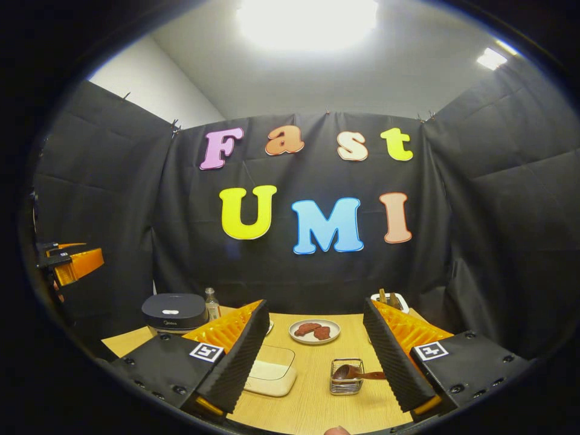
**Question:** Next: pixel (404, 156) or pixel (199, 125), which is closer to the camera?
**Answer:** Pixel (404, 156).

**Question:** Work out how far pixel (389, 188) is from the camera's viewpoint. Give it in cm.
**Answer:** Approximately 97.3 cm.

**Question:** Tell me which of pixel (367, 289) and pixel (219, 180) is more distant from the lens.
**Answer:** Pixel (219, 180).

